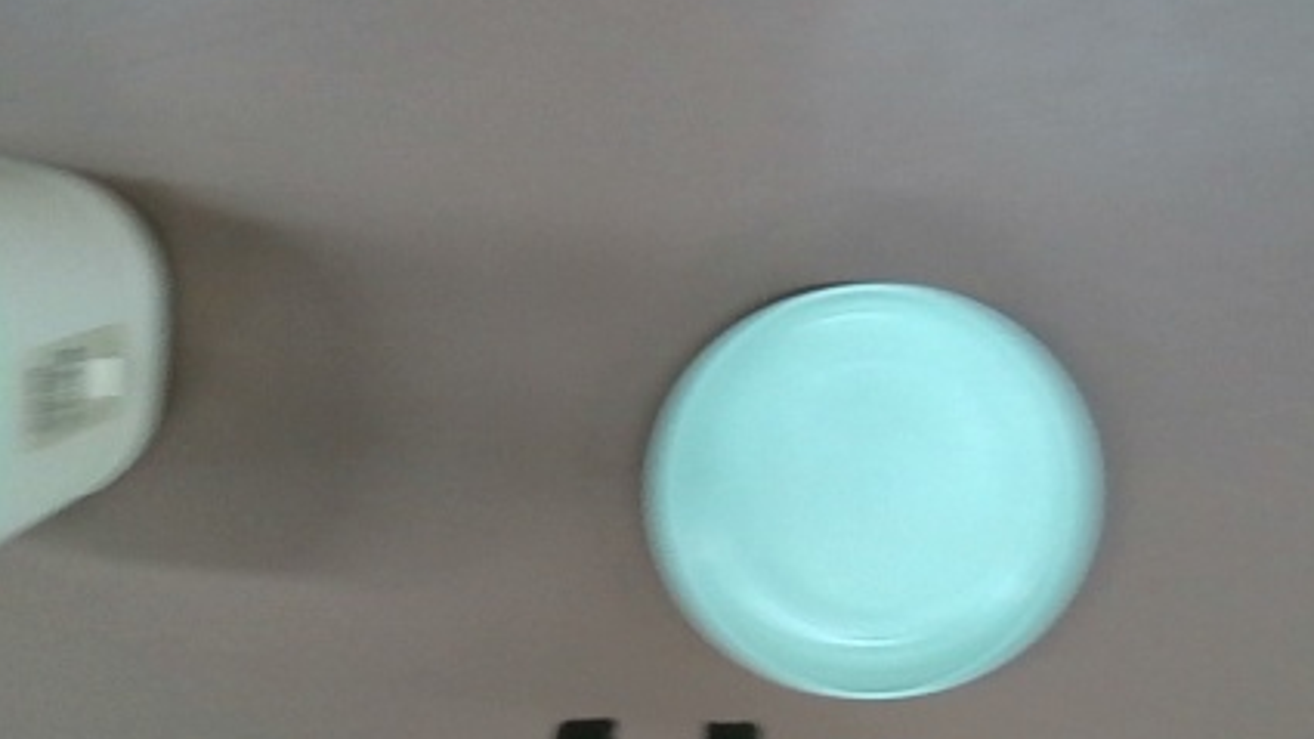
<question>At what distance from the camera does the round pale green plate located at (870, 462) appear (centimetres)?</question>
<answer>About 56.3 centimetres from the camera.</answer>
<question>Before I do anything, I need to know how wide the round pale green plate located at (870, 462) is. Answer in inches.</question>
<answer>roughly 8.3 inches</answer>
